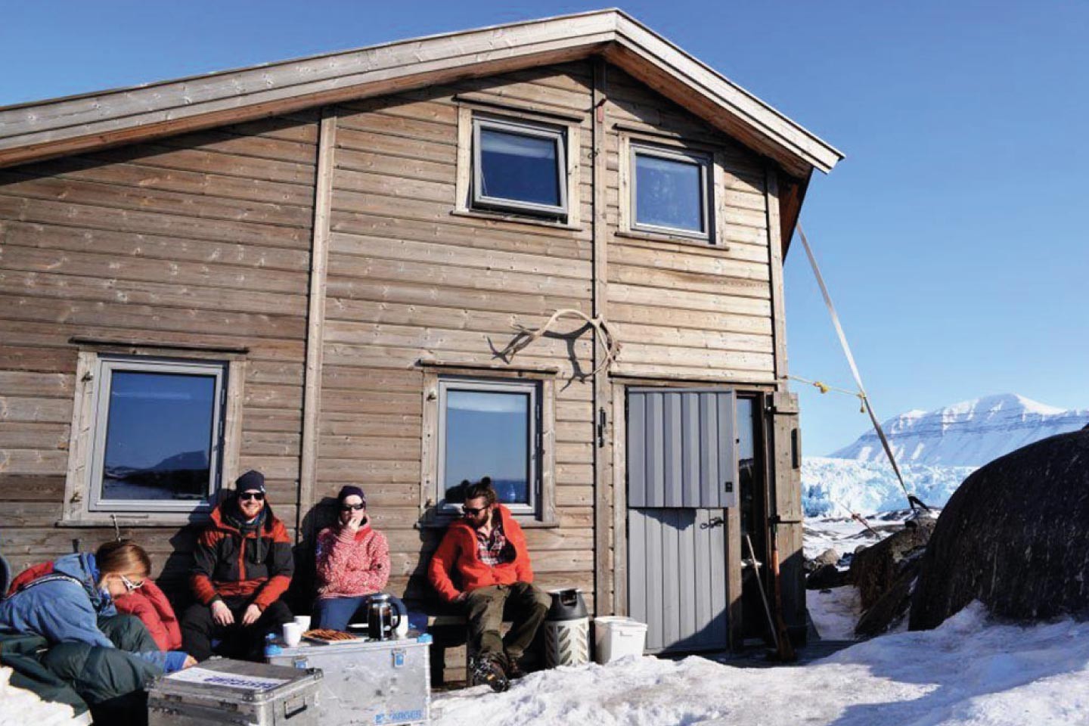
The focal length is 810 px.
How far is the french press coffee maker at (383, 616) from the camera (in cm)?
485.9
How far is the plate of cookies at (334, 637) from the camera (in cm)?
473.0
